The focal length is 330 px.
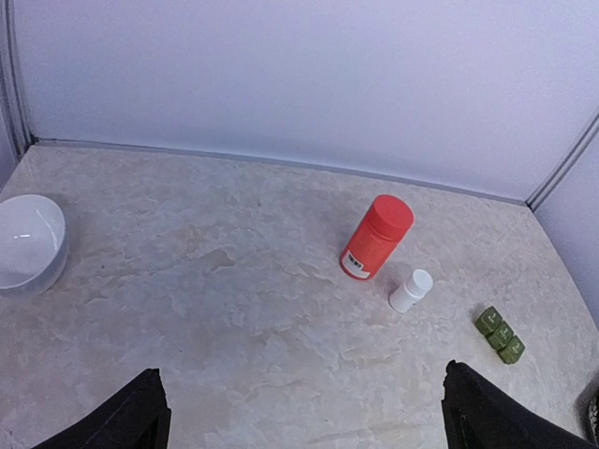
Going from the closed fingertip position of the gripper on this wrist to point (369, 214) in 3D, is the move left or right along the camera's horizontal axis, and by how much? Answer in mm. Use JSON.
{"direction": "right", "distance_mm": 75}

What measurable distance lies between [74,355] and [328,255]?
1.072 ft

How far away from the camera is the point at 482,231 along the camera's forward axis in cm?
58.2

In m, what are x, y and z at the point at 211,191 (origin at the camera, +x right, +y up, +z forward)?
(-0.125, 0.047, 0.450)

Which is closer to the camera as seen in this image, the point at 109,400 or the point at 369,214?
the point at 109,400

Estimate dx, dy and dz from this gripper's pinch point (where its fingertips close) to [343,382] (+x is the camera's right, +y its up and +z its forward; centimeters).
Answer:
(4.4, -11.4, 22.5)

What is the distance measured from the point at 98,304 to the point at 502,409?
1.156 ft

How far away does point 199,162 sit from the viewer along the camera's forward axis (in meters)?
0.48

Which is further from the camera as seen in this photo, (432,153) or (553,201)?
(553,201)

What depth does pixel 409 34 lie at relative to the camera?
1.387 feet

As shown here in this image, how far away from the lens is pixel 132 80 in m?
0.41

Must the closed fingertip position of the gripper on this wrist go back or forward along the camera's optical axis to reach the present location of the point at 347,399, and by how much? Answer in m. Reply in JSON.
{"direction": "forward", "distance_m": 0.212}

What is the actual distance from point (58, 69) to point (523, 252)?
91.0cm

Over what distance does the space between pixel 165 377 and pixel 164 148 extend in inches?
14.22

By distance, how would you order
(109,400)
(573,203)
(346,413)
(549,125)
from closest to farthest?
(109,400), (346,413), (549,125), (573,203)

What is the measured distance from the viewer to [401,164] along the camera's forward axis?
0.62m

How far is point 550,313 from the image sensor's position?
48.4cm

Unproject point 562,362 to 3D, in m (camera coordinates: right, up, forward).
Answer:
(0.455, -0.238, 0.411)

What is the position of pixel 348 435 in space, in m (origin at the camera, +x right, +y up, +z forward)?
(0.048, -0.209, 0.281)

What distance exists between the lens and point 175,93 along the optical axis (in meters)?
0.45

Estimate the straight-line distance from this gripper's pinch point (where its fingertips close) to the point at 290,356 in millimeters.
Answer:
246

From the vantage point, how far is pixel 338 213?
0.49 meters

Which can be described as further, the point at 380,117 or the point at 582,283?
the point at 582,283

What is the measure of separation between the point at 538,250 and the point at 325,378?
0.60 m

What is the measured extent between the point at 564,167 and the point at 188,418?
966 mm

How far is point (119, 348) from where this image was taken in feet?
0.90

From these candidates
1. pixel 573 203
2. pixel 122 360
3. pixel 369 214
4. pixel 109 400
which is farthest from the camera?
pixel 573 203
